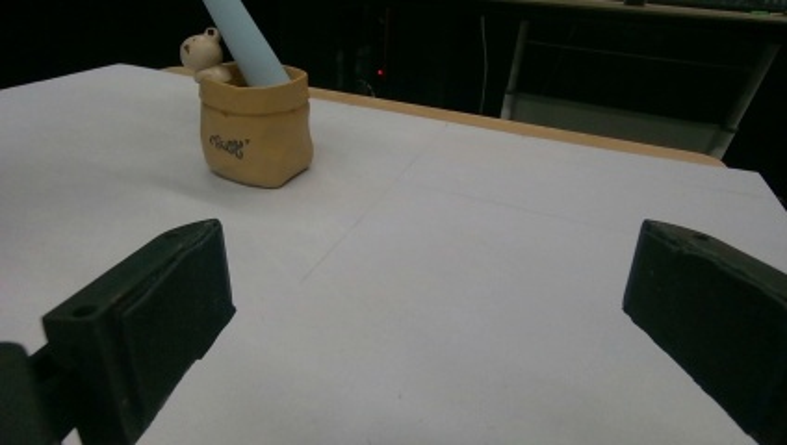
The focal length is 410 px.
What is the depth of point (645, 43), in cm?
137.4
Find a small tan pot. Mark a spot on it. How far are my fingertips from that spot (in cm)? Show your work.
Where the fingertips would meet: pixel (424, 245), depth ≈ 11.2 cm
Small tan pot: pixel (258, 149), depth ≈ 28.6 cm
Forward = object depth - fingertip depth = 28.6 - 11.2 = 17.4 cm
Right of the fingertips ≈ -10.4 cm
Down from the fingertips ≈ -5.8 cm
Total distance = √(forward² + right² + down²) = √(17.4² + (-10.4)² + (-5.8)²) = 21.1 cm
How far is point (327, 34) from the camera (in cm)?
151.7
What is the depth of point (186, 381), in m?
0.169
